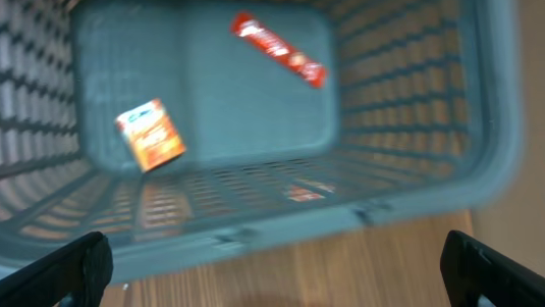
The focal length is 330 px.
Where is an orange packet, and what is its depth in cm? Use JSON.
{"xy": [146, 125], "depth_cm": 39.5}
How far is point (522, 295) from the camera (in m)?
0.064
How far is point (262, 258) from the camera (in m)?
0.497
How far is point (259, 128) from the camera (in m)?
0.472
